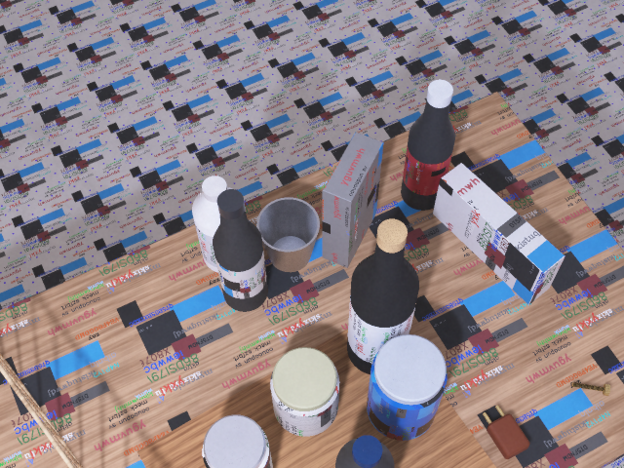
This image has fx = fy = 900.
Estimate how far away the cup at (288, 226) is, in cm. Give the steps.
Real size: about 9.5 cm
Opposite edges: (279, 199), (303, 266)
Apparent size = sqrt((303 - 279)^2 + (266 - 199)^2) = 71 px
Depth = focal length * real size / apparent size = 900 * 9.5 / 71 = 120.4 cm
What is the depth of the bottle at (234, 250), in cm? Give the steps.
Real size: about 5.8 cm
Opposite edges: (214, 255), (262, 245)
Apparent size = sqrt((262 - 214)^2 + (255 - 245)^2) = 49 px
Depth = focal length * real size / apparent size = 900 * 5.8 / 49 = 106.5 cm
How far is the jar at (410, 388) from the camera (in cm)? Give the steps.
Real size: about 8.3 cm
Opposite edges: (369, 378), (442, 396)
Apparent size = sqrt((442 - 369)^2 + (396 - 378)^2) = 75 px
Depth = focal length * real size / apparent size = 900 * 8.3 / 75 = 99.6 cm
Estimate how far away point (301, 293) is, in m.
1.198
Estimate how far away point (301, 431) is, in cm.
107.8
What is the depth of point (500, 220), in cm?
114.5
